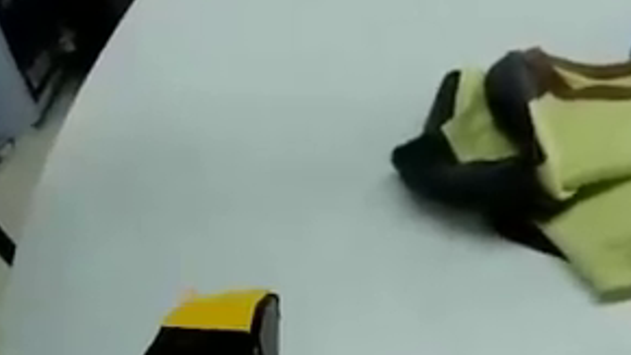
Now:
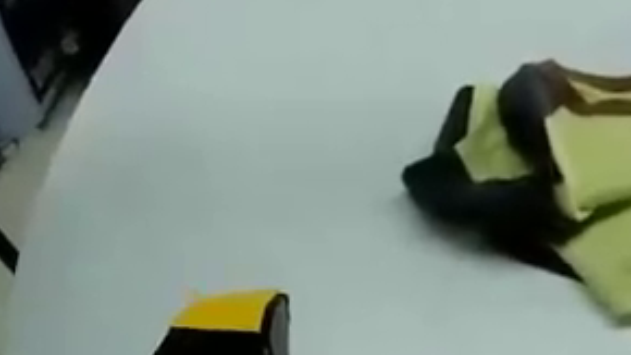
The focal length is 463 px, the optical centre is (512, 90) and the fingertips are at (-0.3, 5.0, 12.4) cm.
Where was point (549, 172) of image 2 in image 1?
[533, 153]
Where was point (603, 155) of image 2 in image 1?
[587, 138]
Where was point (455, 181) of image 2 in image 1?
[442, 162]
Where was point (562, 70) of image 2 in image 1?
[548, 58]
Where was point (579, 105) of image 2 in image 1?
[564, 91]
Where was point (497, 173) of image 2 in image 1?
[482, 154]
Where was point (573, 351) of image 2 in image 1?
[559, 331]
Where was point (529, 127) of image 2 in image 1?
[515, 111]
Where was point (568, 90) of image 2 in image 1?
[554, 77]
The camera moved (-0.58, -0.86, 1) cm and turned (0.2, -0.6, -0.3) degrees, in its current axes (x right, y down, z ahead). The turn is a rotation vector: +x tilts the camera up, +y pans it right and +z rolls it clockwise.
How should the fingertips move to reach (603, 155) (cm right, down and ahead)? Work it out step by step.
In image 1: (587, 138)
Lens distortion: small
Corrected for the turn = (587, 138) rotated by (-0.2, 0.6, 0.3) degrees = (592, 140)
Shift in y = 140 - 155 = -15 px
Pixels from centre = 140 - 90 = 50 px
Depth = (focal length × move down - pixels from centre × move ahead) / shift = (463 × (-0.86) - 50 × 1) / (-15) = (-398.18 - 50) / (-15) = -448.18 / (-15) = 29.9 cm
Right of the camera ≈ 6.0 cm
Down from the camera ≈ 4.3 cm
Offset = (right, down, depth) - fingertips = (6.0, 4.3, 29.9) - (-0.3, 5.0, 12.4) = (6.3, -0.7, 17.5) cm
Between the fingers? no
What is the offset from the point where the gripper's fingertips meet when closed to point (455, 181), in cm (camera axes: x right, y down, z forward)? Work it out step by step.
In image 1: (442, 162)
Lens distortion: small
Corrected for the turn = (442, 162) rotated by (-0.2, 0.6, 0.3) degrees = (447, 163)
Shift in y = 163 - 181 = -18 px
Pixels from centre = 163 - 90 = 73 px
Depth = (focal length × move down - pixels from centre × move ahead) / shift = (463 × (-0.86) - 73 × 1) / (-18) = (-398.18 - 73) / (-18) = -471.18 / (-18) = 26.2 cm
Right of the camera ≈ -3.3 cm
Down from the camera ≈ 5.3 cm
Offset = (right, down, depth) - fingertips = (-3.3, 5.3, 26.2) - (-0.3, 5.0, 12.4) = (-3.0, 0.3, 13.8) cm
Between the fingers? no
